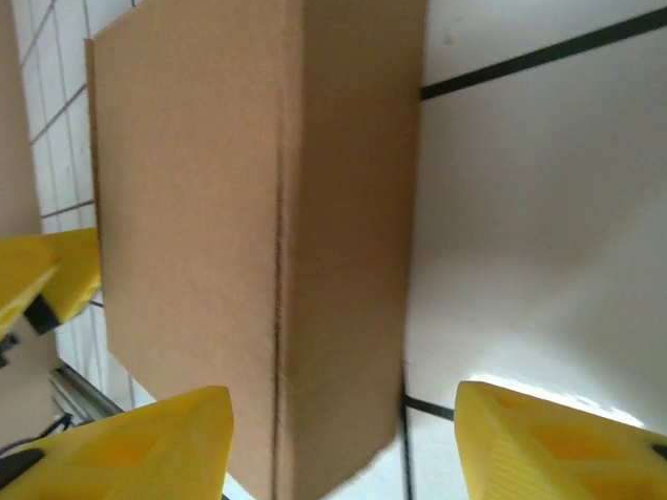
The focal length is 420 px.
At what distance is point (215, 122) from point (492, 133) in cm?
7.6

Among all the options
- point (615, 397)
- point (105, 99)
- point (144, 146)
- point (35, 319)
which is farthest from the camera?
point (35, 319)

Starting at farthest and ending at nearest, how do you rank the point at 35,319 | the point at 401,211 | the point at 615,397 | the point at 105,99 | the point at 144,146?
the point at 35,319, the point at 105,99, the point at 144,146, the point at 401,211, the point at 615,397

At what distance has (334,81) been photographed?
10.1cm

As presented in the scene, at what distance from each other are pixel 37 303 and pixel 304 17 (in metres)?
0.242

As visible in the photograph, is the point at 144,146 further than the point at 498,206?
Yes

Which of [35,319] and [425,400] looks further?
[35,319]

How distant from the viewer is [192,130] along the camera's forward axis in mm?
127

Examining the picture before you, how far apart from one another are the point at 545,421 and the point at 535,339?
4.3cm

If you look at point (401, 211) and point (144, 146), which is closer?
point (401, 211)

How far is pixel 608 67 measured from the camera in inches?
3.61

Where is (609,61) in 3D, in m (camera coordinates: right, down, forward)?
(0.061, -0.042, 0.092)

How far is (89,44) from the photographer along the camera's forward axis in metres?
0.187

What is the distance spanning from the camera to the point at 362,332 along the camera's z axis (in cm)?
12.2

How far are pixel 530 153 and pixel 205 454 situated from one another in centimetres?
10.1

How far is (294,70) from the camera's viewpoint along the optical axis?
3.69 inches

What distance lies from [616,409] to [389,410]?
65 millimetres

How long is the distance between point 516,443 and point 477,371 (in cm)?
6.1

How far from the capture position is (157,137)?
0.483 ft

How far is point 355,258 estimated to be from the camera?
0.377 feet

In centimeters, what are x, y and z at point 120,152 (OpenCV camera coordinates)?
(-9.0, -4.1, 17.4)

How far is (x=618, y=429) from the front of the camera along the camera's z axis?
6.7 centimetres

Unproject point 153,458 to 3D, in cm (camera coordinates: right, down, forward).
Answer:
(-2.7, 3.1, 6.1)
